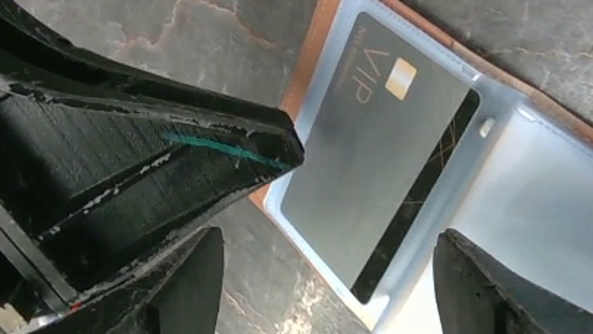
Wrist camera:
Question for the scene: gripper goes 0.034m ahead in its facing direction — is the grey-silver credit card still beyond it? Yep
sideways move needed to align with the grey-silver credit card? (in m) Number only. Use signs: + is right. 0.021
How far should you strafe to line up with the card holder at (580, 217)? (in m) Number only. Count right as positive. 0.064
